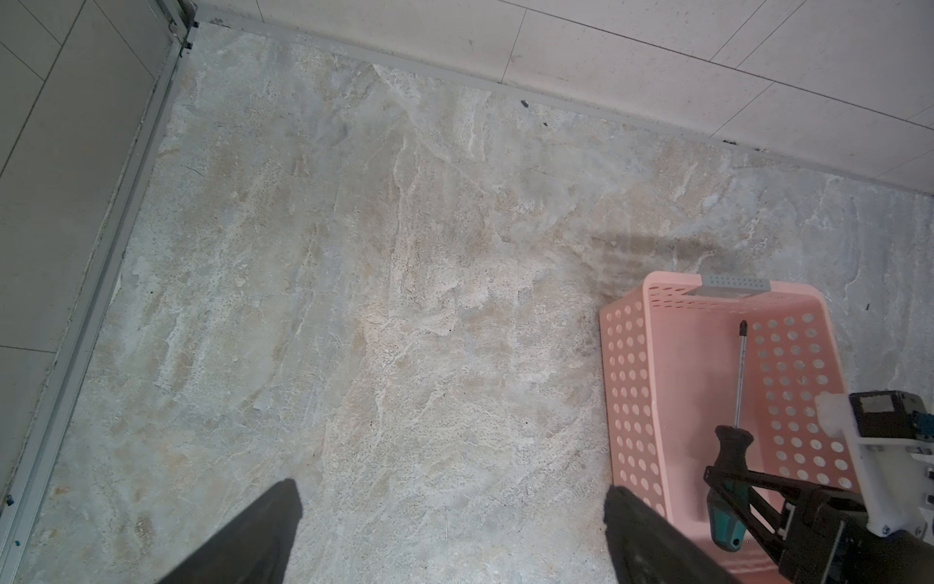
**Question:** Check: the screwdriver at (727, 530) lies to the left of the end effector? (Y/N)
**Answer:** N

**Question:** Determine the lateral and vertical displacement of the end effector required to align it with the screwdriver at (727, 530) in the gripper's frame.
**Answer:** right: 27 cm; down: 24 cm

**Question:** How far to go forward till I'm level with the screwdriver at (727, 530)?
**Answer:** 13 cm

